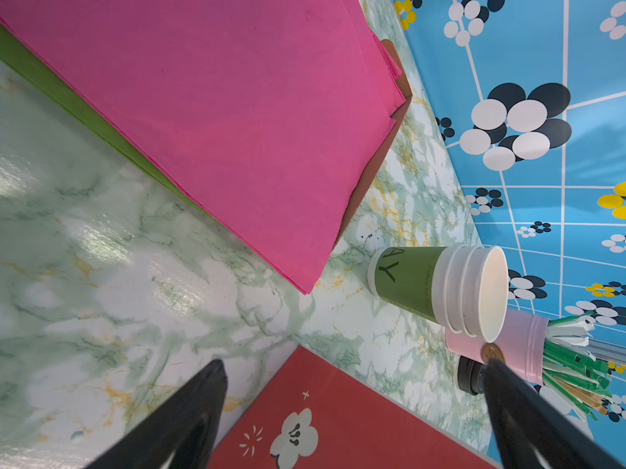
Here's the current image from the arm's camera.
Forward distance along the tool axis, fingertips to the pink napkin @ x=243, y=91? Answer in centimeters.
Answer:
12.0 cm
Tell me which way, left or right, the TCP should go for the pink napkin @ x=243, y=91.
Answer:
left
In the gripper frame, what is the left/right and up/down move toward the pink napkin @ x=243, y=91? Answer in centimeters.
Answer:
6.6 cm left and 8.2 cm up
